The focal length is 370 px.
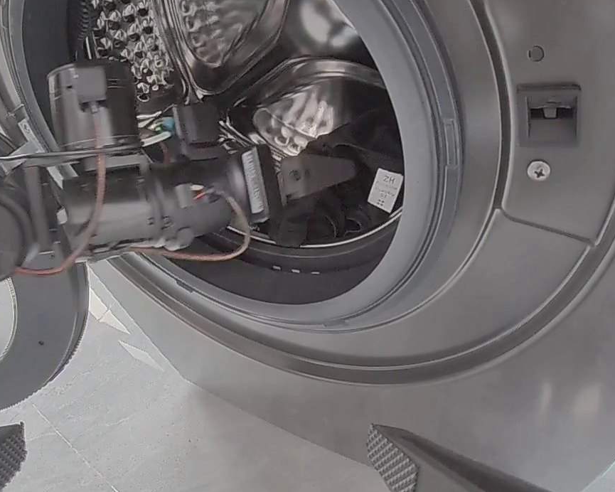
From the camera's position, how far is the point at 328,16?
0.39 metres

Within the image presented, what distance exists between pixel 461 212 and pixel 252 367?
307 millimetres

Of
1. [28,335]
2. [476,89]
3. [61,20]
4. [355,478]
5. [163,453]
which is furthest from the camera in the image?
[163,453]

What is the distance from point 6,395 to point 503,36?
1.923 ft

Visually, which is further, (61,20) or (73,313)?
(73,313)

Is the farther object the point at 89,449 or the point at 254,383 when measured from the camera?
the point at 89,449

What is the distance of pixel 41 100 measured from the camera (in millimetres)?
235

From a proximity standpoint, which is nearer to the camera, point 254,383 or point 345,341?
point 345,341

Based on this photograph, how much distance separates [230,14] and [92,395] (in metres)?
0.77

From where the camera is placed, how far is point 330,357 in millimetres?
315

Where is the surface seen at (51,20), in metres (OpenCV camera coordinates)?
(-0.174, -0.171, 0.198)

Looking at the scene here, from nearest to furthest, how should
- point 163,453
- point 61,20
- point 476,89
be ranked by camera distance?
point 476,89, point 61,20, point 163,453

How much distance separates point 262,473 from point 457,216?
0.49m

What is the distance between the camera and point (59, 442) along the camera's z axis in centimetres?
58.2

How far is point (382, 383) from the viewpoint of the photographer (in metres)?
0.29

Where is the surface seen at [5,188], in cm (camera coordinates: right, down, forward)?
(-17.5, -3.6, 16.7)

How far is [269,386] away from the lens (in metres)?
0.42

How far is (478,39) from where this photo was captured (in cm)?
11.6

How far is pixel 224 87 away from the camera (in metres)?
0.51

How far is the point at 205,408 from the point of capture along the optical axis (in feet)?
1.96

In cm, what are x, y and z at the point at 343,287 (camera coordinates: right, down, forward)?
(2.5, 2.8, 25.6)

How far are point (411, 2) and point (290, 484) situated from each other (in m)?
0.55

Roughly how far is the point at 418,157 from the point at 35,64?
27.2cm
